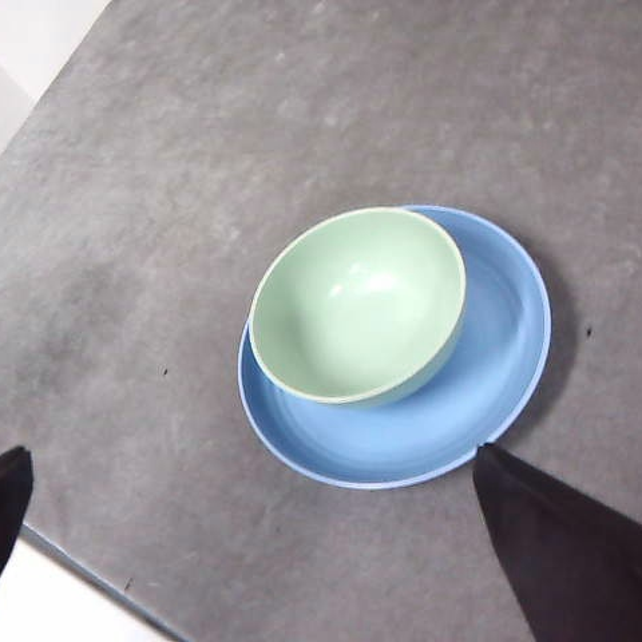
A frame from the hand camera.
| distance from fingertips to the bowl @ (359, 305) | 31cm |
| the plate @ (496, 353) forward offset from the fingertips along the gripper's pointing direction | 22cm |
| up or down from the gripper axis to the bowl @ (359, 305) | down |
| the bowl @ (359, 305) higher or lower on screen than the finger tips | higher |
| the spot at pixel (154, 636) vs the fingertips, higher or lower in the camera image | lower |
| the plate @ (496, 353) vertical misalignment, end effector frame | down: 8cm |
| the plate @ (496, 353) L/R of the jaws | right |
